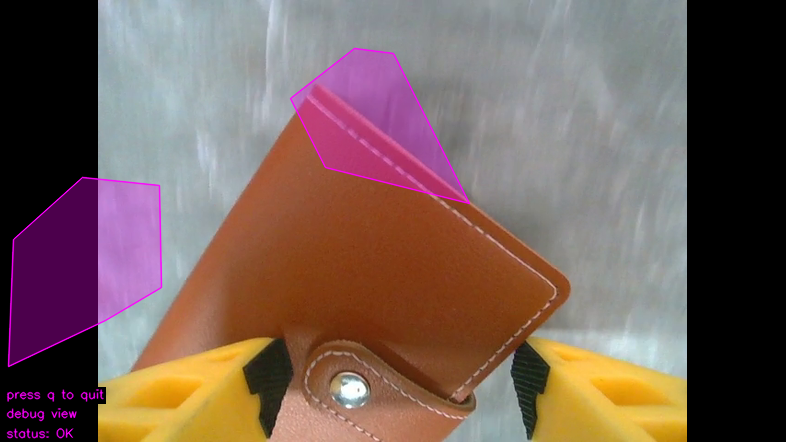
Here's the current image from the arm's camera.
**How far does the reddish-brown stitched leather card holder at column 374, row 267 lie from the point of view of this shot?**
Approx. 0.083 m.

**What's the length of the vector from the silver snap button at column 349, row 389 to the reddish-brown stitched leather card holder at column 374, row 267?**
Approx. 0.031 m.

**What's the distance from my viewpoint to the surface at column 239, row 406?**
Approx. 0.070 m.

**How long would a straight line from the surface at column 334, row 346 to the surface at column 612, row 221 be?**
Approx. 0.078 m.

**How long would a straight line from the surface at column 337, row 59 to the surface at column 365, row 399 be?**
Approx. 0.083 m.

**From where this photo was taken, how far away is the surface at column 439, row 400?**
Approx. 0.088 m.

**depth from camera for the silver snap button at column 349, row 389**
Approx. 0.087 m.

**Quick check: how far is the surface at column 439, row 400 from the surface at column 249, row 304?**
Approx. 0.052 m.

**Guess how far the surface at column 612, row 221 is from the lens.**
Approx. 0.094 m.

